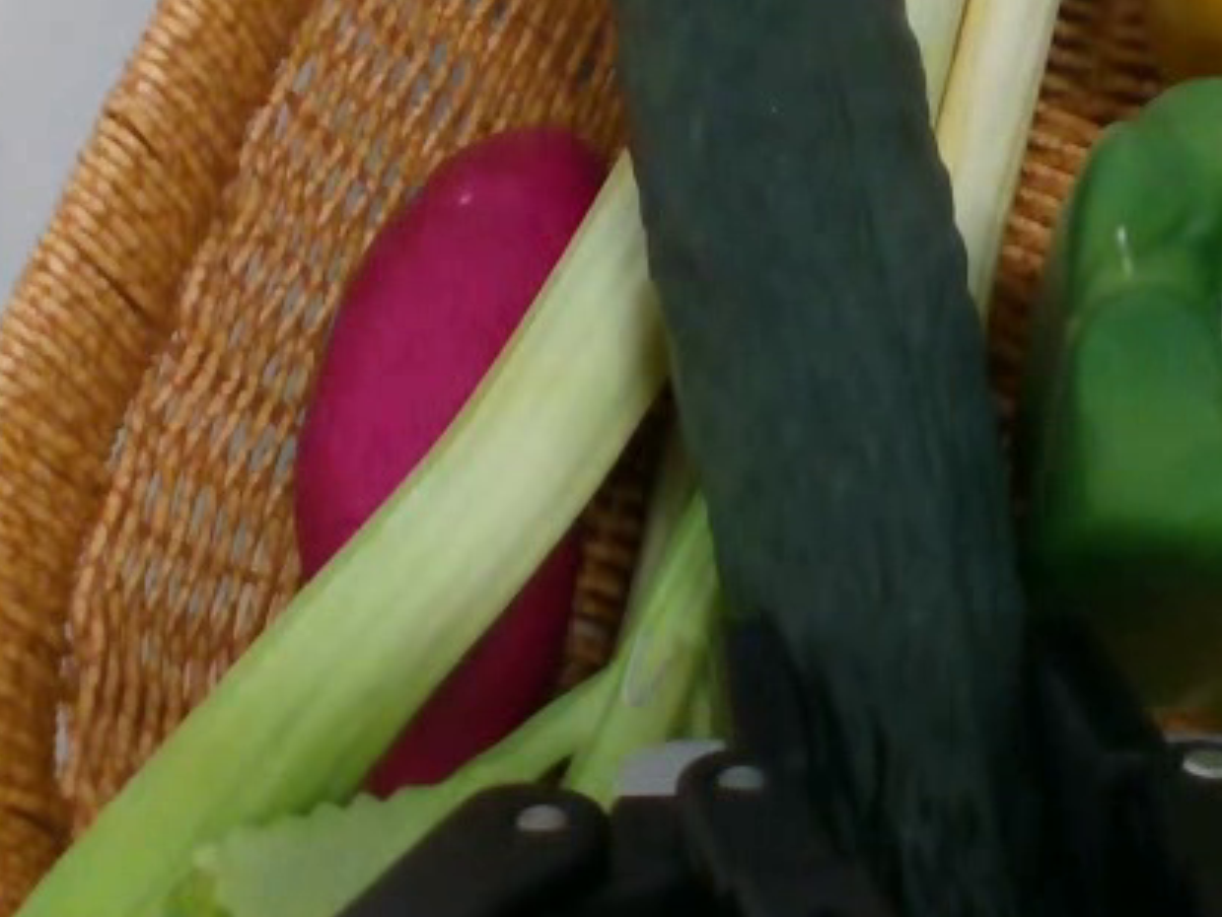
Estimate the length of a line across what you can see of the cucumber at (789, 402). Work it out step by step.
Real size ~ 3.4 cm
Opposite edges: (684, 423), (983, 365)
Size in pixels = sqrt((983 - 684)**2 + (423 - 365)**2) = 305 px
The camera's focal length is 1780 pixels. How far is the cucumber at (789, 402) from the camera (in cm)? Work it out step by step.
Depth = focal length * real size / size in pixels = 1780 * 3.4 / 305 = 19.8 cm
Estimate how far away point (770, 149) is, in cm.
20.2
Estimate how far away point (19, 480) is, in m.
0.251
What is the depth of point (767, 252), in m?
0.199
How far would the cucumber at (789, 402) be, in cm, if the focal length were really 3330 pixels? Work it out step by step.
Depth = focal length * real size / size in pixels = 3330 * 3.4 / 305 = 37.1 cm
